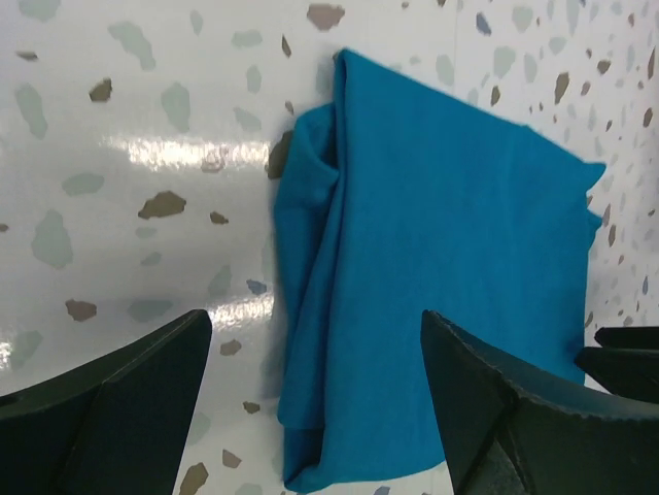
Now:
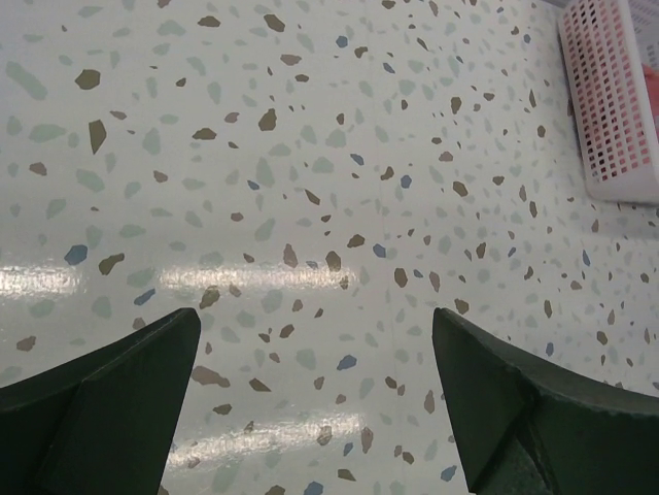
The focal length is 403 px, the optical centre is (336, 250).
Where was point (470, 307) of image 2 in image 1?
hidden
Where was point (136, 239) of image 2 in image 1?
hidden
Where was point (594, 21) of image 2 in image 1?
out of view
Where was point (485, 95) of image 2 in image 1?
[600, 65]
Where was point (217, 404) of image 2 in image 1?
out of view
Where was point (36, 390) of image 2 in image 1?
on the gripper
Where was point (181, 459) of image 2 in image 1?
out of view
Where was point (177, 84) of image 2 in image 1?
[93, 96]
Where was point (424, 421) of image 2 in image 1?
out of view
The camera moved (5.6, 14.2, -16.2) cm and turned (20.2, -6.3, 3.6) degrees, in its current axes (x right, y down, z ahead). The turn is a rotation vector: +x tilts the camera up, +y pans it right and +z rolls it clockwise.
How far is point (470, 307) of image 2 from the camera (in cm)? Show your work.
Same point in image 1: hidden, so can't triangulate
Estimated depth ≈ 41.5 cm
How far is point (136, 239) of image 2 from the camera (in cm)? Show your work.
Same point in image 1: hidden, so can't triangulate
Estimated depth ≈ 29.6 cm
